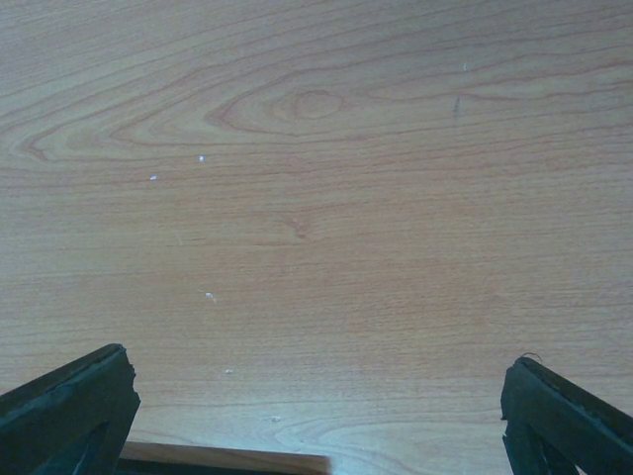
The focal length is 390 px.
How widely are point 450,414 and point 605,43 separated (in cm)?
20.5

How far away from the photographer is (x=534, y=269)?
0.197 m

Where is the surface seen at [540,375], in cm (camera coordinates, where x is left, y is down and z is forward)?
(-4.5, 2.8, 7.7)

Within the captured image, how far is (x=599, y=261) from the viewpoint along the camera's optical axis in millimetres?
191

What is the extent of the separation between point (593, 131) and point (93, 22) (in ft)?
1.024

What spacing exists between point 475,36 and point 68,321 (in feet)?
1.004

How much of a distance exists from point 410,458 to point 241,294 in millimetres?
131

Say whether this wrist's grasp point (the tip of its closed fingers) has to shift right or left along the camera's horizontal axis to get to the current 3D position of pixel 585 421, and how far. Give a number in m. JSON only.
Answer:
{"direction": "right", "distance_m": 0.042}

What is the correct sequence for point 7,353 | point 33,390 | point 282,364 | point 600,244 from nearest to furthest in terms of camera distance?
point 33,390 → point 600,244 → point 282,364 → point 7,353

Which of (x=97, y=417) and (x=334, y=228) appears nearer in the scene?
(x=97, y=417)

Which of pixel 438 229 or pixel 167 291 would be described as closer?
pixel 438 229

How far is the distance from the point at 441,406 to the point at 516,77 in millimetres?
178

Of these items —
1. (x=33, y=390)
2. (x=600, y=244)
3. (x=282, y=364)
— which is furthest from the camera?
(x=282, y=364)

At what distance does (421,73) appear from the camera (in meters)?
0.211

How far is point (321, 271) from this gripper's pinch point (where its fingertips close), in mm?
127

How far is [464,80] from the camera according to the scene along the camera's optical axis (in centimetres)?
20.6

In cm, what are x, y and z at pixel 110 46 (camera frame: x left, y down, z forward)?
(13.8, -12.7, 25.6)

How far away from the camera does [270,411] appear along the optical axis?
0.227m

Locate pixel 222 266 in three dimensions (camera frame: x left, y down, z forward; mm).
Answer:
(58, 18, 235)

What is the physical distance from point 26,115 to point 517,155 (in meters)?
0.321

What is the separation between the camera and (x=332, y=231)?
22.1 cm

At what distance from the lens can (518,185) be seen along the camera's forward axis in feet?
0.654

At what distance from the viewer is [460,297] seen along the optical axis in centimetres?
20.5

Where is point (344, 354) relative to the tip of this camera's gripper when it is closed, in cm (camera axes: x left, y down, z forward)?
(-1.4, 3.2, 12.2)

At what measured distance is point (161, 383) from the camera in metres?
0.243

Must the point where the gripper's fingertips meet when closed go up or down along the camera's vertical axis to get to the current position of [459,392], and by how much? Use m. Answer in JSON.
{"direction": "down", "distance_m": 0.049}
